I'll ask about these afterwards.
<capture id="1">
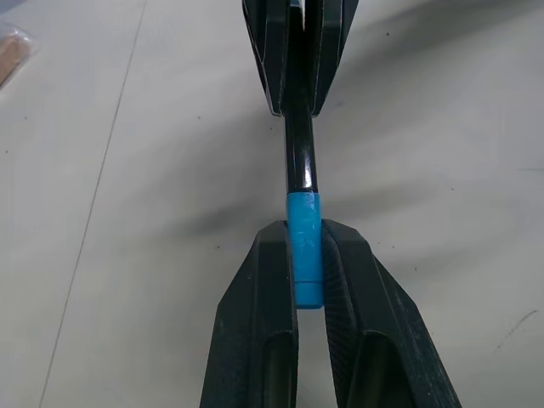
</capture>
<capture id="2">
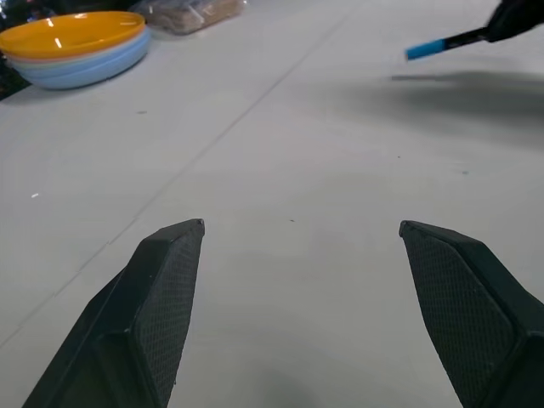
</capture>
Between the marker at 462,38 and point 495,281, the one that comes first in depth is point 495,281.
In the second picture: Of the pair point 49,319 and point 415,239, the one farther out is point 49,319.
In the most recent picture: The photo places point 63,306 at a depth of 20.3 centimeters.
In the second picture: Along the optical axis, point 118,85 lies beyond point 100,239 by 21.2 centimeters.
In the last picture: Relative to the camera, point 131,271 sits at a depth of 6.8 centimeters.
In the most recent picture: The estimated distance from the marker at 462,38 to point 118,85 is 40.8 centimeters.
